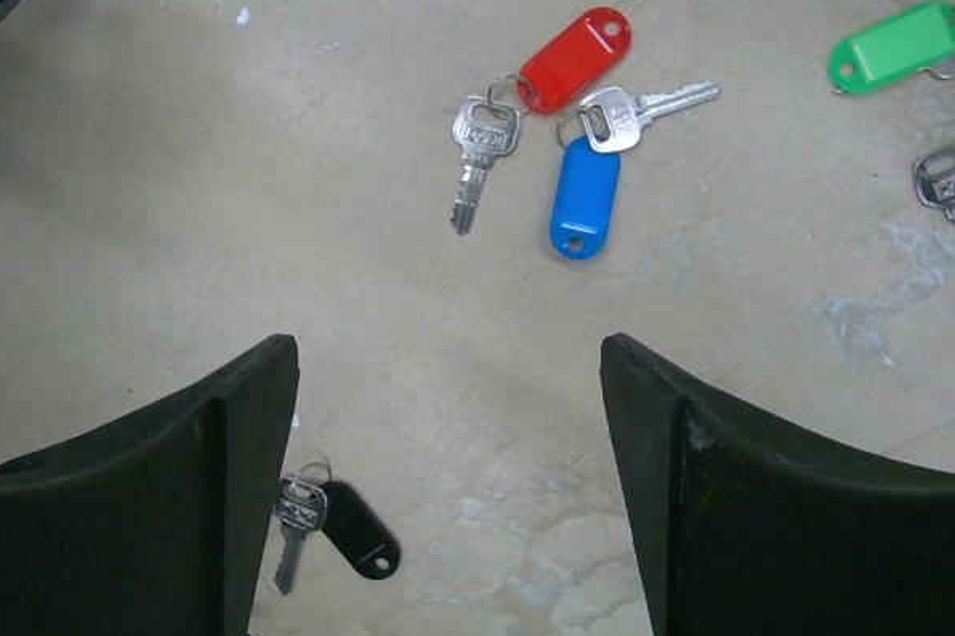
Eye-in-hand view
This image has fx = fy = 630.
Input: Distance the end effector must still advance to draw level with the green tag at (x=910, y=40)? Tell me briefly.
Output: Approx. 5.1 inches.
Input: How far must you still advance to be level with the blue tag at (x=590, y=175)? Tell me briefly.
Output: Close to 3.9 inches.
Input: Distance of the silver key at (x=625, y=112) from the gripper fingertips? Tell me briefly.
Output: 5.4 inches, roughly.
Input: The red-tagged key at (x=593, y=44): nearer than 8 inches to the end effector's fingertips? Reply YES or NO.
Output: YES.
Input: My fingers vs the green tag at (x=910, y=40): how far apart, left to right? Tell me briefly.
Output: It comes to 6.6 inches to the right.
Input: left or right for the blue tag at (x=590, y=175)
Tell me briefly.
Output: Right.
